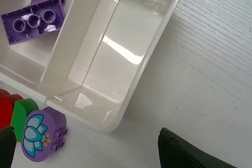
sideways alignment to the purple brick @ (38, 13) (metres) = left 0.054
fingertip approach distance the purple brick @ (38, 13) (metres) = 0.162
